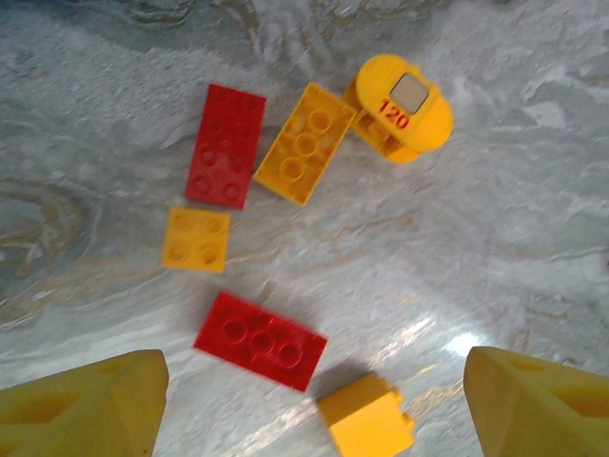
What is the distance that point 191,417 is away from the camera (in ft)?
0.676

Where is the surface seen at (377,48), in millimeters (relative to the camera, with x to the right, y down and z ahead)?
(44, -118, 242)

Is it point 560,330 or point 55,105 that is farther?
point 560,330

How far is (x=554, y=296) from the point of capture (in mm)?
257

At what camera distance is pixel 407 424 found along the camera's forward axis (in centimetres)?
20.2

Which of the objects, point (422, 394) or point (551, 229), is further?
point (551, 229)

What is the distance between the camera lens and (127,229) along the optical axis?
0.673ft

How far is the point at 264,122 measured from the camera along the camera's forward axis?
0.734ft

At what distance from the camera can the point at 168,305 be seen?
0.207 metres

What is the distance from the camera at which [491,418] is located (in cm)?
8.0

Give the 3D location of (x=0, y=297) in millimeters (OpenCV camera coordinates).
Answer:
(-160, 35, 191)

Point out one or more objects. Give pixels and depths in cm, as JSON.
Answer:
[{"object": "long red brick", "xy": [225, 145], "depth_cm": 20.0}, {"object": "upturned yellow brick", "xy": [304, 143], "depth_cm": 20.9}, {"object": "small yellow square", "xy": [196, 238], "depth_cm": 19.3}, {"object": "yellow cube", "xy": [366, 424], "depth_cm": 19.3}]

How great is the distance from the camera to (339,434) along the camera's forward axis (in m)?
0.190

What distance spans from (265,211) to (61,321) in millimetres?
124

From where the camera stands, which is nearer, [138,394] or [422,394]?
[138,394]

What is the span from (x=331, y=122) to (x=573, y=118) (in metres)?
0.190

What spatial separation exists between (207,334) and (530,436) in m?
0.154

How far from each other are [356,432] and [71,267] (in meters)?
0.174
